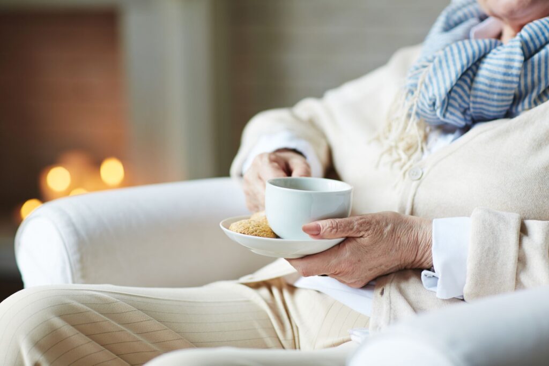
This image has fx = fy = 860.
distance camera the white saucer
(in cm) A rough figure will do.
The depth is 88 centimetres.
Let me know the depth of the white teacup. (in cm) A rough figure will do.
89 centimetres, roughly.
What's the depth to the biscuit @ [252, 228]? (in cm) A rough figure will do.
93 centimetres from the camera.
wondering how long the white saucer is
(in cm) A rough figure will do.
Estimated 13 centimetres.
